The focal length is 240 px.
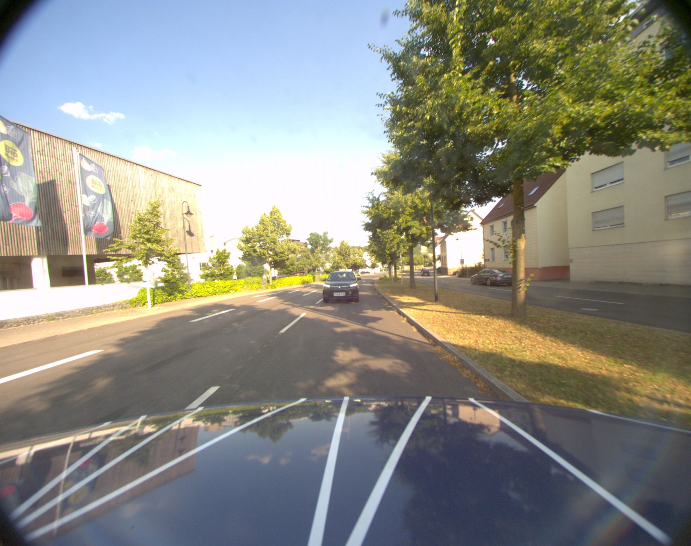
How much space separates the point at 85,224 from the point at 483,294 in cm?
2158

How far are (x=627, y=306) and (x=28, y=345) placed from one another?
19139 mm

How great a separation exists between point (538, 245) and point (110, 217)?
101 ft

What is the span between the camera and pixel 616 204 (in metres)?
15.1

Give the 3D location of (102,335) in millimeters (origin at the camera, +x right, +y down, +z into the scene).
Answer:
(-7519, 1834, 7455)

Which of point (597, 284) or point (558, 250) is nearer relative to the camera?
point (597, 284)

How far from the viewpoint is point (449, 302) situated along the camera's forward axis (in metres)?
11.2

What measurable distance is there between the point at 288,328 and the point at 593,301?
1325 cm

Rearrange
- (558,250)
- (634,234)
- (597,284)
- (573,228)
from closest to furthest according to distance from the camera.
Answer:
(634,234), (597,284), (573,228), (558,250)

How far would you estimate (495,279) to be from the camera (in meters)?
19.0

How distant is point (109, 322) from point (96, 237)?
19.3 feet

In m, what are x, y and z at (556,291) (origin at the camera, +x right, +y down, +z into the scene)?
(13.13, 0.99, 15.21)

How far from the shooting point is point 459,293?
52.8ft

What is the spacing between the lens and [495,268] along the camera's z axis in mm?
28443

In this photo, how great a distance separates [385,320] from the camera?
821 cm

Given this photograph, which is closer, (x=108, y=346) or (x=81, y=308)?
(x=108, y=346)

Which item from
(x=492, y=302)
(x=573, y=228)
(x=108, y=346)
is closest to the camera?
(x=108, y=346)

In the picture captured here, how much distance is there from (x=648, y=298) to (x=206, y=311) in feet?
68.0

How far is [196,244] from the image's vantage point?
18.8m

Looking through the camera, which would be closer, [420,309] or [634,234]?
[420,309]

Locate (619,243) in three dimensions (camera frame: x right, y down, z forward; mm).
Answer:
(16887, -1984, 15009)

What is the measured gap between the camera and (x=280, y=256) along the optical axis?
24586mm

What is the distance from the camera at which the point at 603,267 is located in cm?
1609
